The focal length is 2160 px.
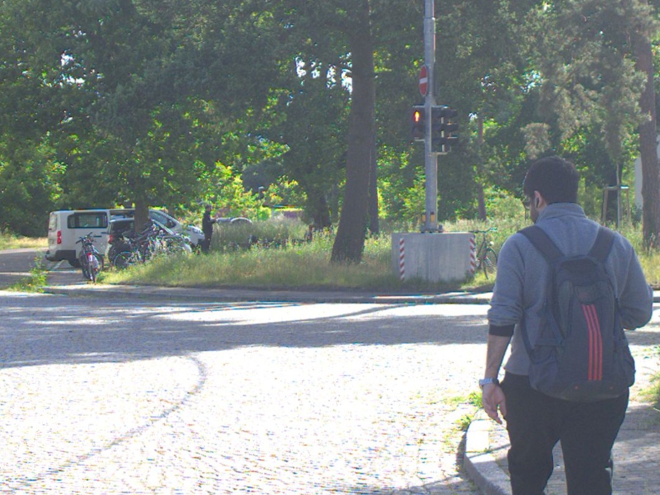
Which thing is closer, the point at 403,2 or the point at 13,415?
the point at 13,415

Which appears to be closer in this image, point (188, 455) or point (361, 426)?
point (188, 455)

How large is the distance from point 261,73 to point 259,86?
12.6 feet

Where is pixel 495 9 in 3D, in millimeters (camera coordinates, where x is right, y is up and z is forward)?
(3337, 4769, 43626)

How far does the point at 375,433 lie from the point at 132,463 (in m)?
2.75

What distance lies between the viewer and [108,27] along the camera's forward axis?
58080 millimetres

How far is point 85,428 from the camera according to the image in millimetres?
15380

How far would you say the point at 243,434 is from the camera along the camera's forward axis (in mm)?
15112

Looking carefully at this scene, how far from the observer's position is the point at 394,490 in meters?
12.4

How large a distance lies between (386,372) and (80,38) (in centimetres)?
3899

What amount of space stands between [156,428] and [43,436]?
999 mm

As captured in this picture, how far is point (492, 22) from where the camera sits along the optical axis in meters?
43.5

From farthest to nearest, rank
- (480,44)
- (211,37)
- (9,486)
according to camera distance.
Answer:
1. (211,37)
2. (480,44)
3. (9,486)

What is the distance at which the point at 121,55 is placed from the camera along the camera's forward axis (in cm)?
5848

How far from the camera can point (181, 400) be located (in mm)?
17482

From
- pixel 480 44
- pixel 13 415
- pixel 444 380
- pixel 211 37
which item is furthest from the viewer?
pixel 211 37

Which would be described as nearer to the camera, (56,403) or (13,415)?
(13,415)

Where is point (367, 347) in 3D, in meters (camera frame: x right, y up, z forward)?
(0.42, -1.13, 24.44)

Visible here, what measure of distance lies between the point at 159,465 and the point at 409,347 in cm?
1141

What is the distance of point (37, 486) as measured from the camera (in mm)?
11986

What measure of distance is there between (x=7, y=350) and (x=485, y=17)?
26.4 metres

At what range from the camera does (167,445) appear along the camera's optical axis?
47.3ft

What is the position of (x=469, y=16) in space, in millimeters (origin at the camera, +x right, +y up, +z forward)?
(2804, 4633, 43618)
